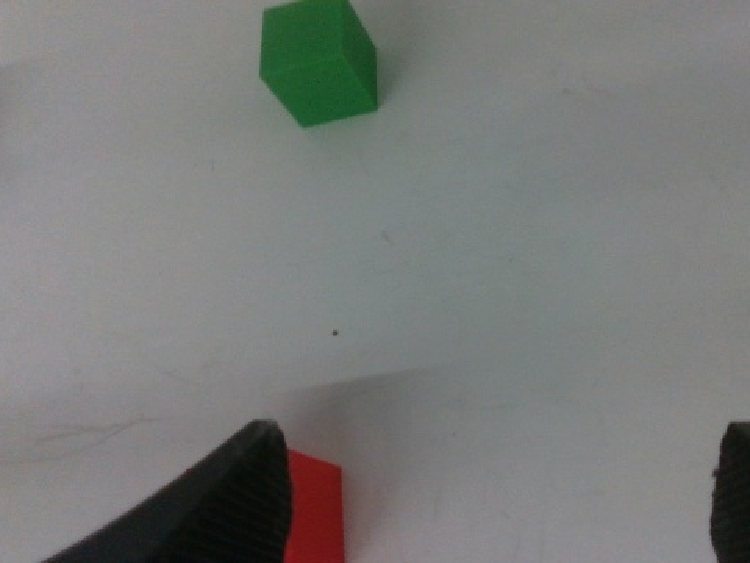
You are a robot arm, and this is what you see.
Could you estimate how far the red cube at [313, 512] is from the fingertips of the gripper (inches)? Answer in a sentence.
The Euclidean distance from the gripper fingertips to the red cube at [313, 512] is 8.4 inches.
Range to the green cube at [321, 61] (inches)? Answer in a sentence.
The distance between the lens and the green cube at [321, 61] is 15.4 inches.
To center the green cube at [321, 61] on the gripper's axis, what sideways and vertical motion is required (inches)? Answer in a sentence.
In the plane perpendicular to the gripper's axis, the tool must move to align with the green cube at [321, 61] by 3.4 inches to the left and 2.1 inches up.
